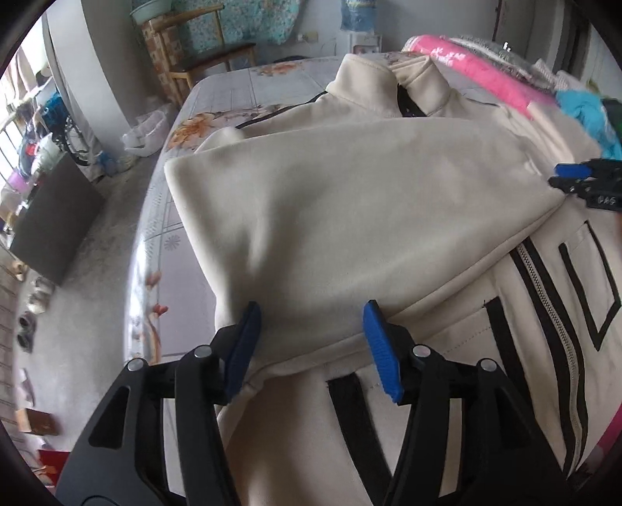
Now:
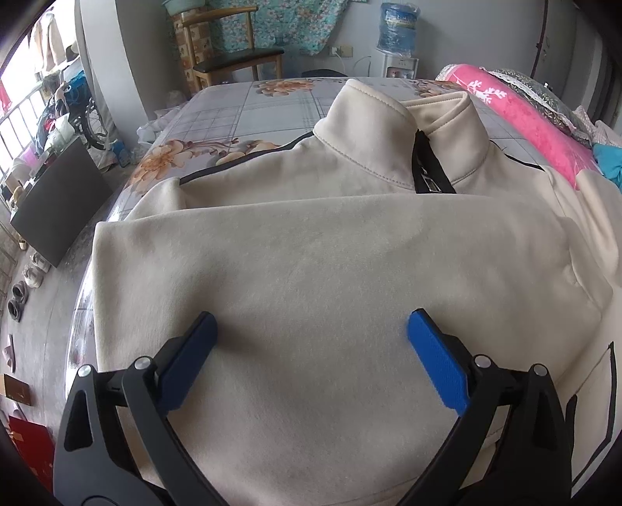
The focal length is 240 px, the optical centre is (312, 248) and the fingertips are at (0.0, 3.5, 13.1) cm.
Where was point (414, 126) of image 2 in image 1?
[396, 81]
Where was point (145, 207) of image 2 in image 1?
[211, 145]
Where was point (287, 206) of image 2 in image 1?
[329, 128]
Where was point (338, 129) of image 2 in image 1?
[346, 86]
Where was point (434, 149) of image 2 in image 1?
[411, 96]
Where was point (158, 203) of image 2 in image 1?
[223, 140]
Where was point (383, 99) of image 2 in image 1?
[373, 64]
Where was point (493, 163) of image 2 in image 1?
[456, 102]
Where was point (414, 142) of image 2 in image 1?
[397, 91]
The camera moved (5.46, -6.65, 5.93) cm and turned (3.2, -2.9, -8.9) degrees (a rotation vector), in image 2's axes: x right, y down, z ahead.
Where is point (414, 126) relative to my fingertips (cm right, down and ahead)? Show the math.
In image 1: (396, 81)
Lens distortion: too large to triangulate
Depth by eye ≈ 16.0 cm
Right of the camera ≈ 8.1 cm
Down from the camera ≈ -9.7 cm
Offset = (right, down, depth) - fingertips = (8.1, -9.7, 16.0) - (0.0, 3.5, 13.1) = (8.1, -13.2, 2.9) cm
Would closing now pinch that exact spot? no
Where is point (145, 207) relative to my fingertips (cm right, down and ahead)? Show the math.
In image 1: (211, 145)
Lens distortion: too large to triangulate
Depth by eye ≈ 14.9 cm
Right of the camera ≈ -12.9 cm
Down from the camera ≈ -3.1 cm
Offset = (right, down, depth) - fingertips = (-12.9, -3.1, 14.9) - (0.0, 3.5, 13.1) = (-12.9, -6.6, 1.8) cm
Would closing now pinch that exact spot? no
